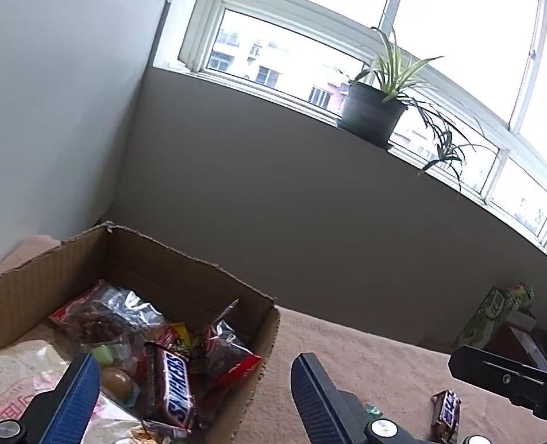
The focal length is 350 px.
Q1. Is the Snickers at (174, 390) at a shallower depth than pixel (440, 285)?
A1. yes

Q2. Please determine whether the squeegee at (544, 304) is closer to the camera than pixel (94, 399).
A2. not in view

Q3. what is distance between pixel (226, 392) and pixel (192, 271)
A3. 10.4cm

